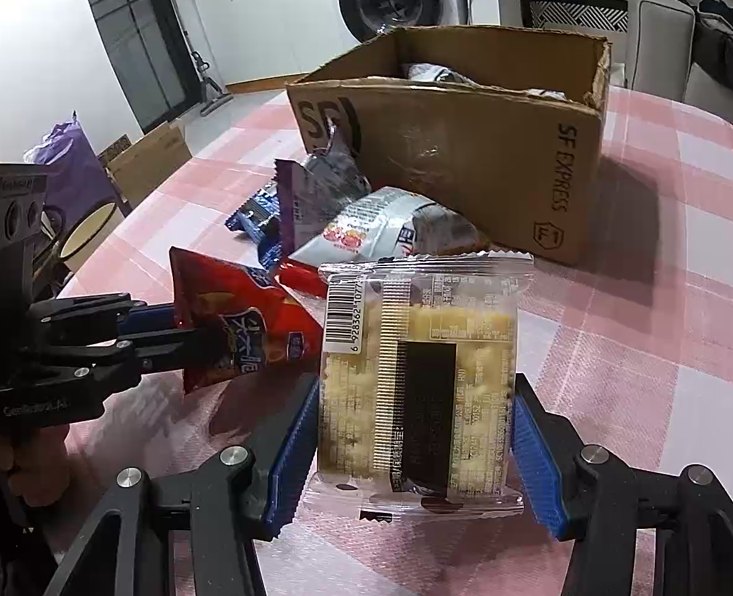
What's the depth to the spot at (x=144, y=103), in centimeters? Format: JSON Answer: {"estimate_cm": 189.5}
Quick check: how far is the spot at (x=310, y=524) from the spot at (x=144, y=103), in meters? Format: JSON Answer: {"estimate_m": 2.631}
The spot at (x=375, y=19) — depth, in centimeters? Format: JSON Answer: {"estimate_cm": 136.4}
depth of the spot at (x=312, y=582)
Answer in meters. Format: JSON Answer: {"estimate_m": 0.129}
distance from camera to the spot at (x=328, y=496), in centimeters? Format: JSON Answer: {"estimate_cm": 11.1}
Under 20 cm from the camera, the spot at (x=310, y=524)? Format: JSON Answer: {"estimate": true}
